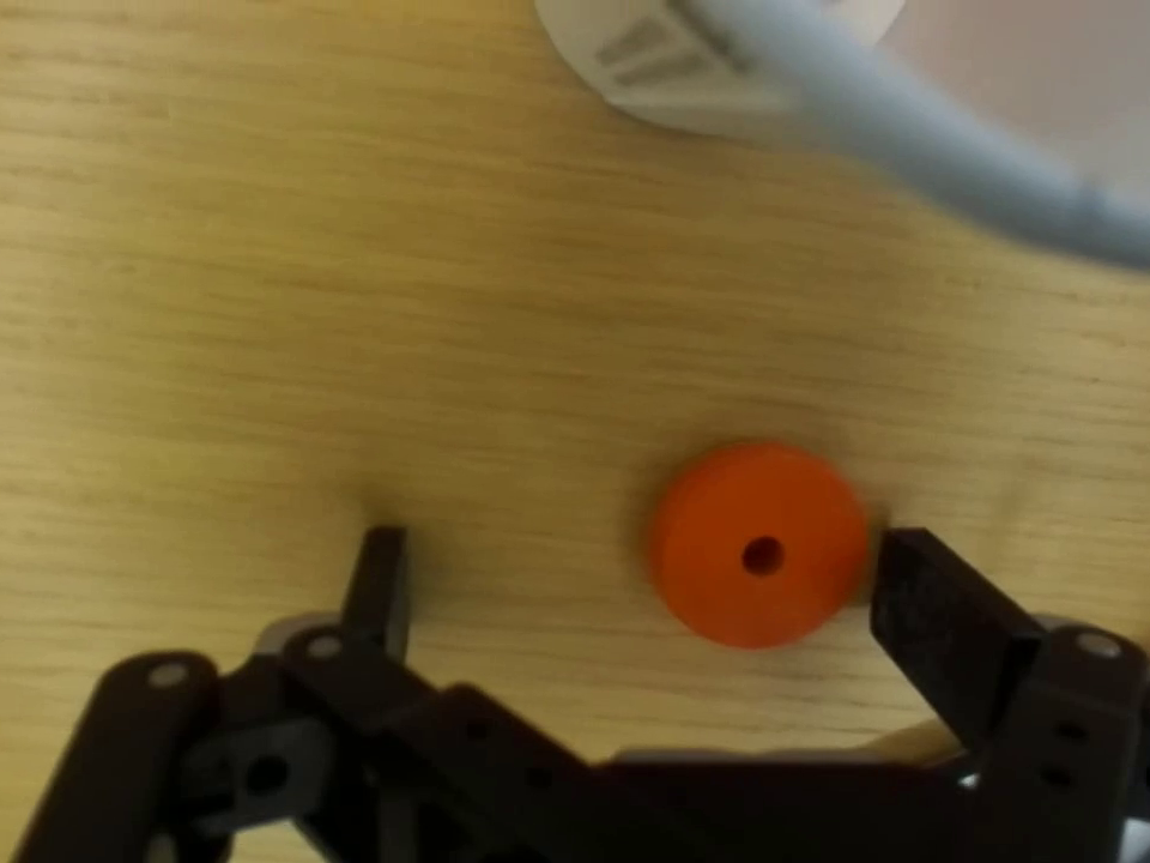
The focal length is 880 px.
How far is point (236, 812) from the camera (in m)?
0.112
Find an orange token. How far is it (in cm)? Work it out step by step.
Location: (760, 531)
Opposite edges: (675, 615), (837, 473)
Apparent size = √((837 − 675)² + (615 − 473)²) = 215 px
Real size ≈ 3.6 cm
Depth = focal length × real size / apparent size = 880 × 3.6 / 215 = 14.7 cm
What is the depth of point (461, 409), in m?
0.150
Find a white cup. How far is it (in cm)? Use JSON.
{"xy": [1027, 82], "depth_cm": 13.7}
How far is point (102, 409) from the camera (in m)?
0.147
